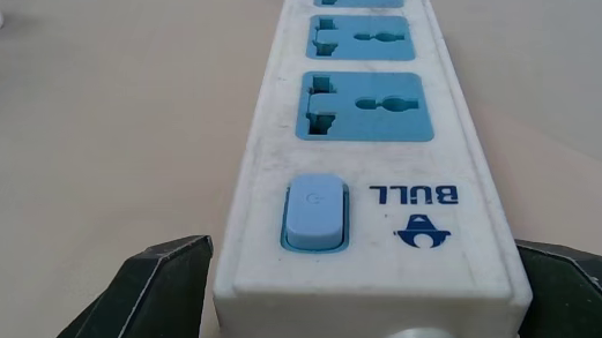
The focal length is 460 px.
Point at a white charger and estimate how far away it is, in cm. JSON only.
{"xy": [369, 262], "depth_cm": 8.0}
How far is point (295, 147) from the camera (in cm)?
10.5
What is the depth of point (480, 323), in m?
0.080
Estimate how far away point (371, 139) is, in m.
0.107
